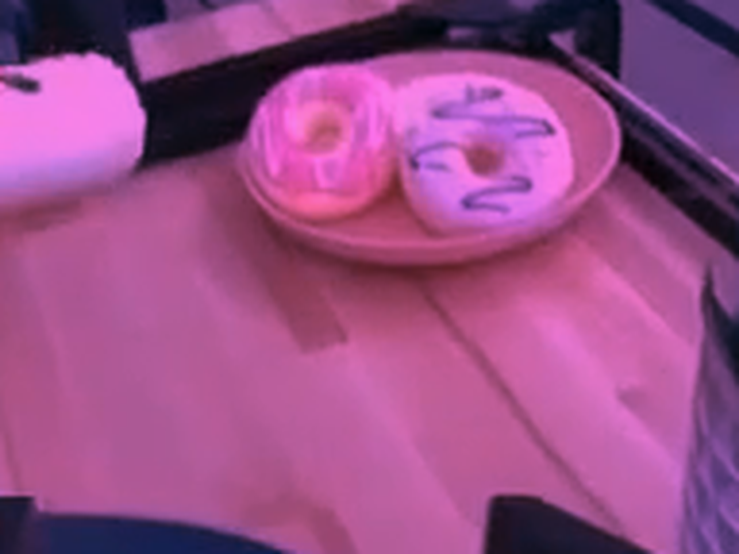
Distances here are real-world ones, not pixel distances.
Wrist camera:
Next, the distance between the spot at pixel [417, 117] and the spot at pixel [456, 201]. 2.2 inches
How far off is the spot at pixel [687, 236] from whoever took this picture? 25.3 inches
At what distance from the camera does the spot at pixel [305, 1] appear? 35.3 inches
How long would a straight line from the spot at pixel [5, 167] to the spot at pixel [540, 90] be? 21.9 inches
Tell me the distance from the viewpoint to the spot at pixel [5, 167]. 6.6 inches
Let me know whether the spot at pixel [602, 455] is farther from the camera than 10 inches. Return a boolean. true
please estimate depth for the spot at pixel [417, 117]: 25.6 inches
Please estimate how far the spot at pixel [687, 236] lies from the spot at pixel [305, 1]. 14.4 inches
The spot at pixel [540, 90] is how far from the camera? 27.5 inches
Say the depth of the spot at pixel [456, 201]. 24.4 inches
